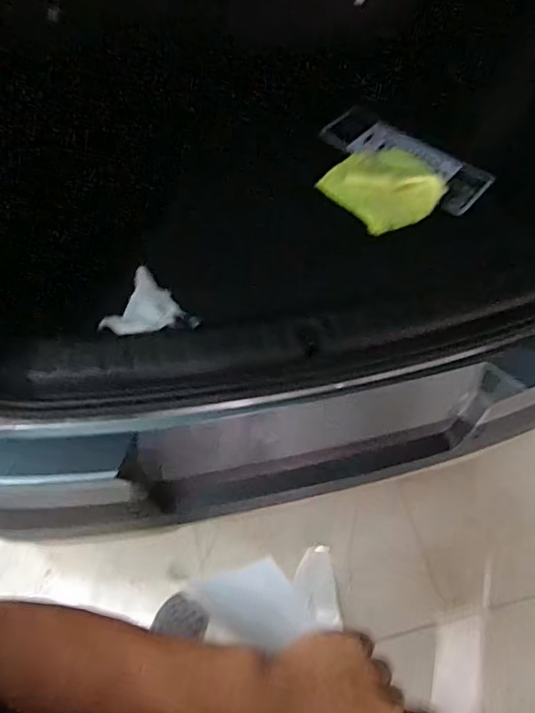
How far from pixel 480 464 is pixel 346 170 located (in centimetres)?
99.1

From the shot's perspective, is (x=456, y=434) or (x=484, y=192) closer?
(x=456, y=434)

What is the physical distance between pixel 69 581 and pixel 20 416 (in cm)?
72.2

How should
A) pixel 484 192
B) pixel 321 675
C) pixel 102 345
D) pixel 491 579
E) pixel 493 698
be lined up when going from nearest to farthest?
1. pixel 321 675
2. pixel 102 345
3. pixel 484 192
4. pixel 493 698
5. pixel 491 579

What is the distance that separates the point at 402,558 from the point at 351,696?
1138 millimetres

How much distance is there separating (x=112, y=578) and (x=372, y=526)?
2.291 ft

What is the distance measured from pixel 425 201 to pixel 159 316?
57.0 cm

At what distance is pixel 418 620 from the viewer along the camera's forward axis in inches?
51.96

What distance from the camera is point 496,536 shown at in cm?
147.7

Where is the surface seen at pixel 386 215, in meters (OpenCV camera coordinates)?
(0.234, -0.278, 1.003)

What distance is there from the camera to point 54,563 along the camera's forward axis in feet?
4.32

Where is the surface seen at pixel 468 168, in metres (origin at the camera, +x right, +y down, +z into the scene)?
(0.445, -0.416, 1.128)

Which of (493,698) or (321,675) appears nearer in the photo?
(321,675)

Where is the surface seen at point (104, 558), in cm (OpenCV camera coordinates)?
(-42.5, 52.6, 132.6)

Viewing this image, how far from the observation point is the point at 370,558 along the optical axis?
1350 mm

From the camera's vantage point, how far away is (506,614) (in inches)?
52.16

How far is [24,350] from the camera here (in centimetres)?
83.5

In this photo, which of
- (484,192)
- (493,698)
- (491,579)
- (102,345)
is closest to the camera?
(102,345)

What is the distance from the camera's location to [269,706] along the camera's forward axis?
1.033ft

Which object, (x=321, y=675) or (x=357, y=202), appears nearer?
(x=321, y=675)

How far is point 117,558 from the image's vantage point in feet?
4.38

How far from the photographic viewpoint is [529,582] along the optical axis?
54.08 inches

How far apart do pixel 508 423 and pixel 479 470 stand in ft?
1.99
